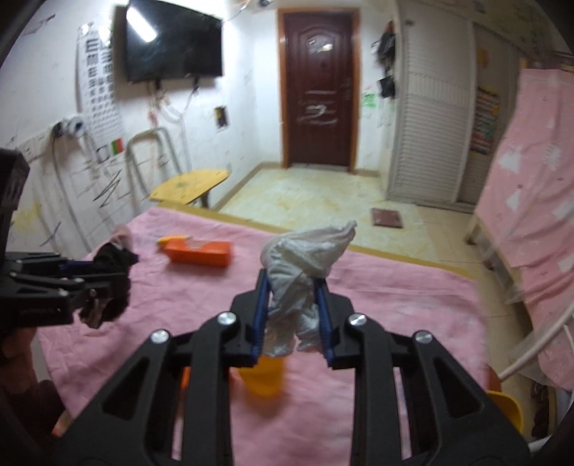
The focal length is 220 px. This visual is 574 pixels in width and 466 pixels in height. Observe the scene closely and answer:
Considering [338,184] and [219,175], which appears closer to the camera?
[219,175]

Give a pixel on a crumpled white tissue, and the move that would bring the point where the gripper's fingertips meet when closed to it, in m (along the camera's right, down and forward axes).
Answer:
[301,265], offset (0.004, -0.018, -0.024)

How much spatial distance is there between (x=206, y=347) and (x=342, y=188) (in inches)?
89.60

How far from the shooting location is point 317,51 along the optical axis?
1.895 metres

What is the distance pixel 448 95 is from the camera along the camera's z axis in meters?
1.291

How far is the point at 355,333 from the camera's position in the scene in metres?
0.071

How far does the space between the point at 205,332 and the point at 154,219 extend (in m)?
0.371

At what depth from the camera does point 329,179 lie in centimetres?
240.1

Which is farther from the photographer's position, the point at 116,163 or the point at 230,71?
the point at 230,71

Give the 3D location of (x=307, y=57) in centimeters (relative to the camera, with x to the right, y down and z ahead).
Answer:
(19.3, -190.7, 195.7)

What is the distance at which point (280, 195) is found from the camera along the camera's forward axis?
6.918ft

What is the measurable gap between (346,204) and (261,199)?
0.795 metres

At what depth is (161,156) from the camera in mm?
1101

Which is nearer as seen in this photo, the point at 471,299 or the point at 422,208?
the point at 471,299

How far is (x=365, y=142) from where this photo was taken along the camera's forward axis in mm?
2327

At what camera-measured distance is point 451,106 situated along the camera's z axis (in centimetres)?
133.4

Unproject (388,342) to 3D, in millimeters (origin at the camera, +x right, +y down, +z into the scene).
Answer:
(34, 41, 64)

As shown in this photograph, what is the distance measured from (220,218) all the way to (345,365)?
33.2cm
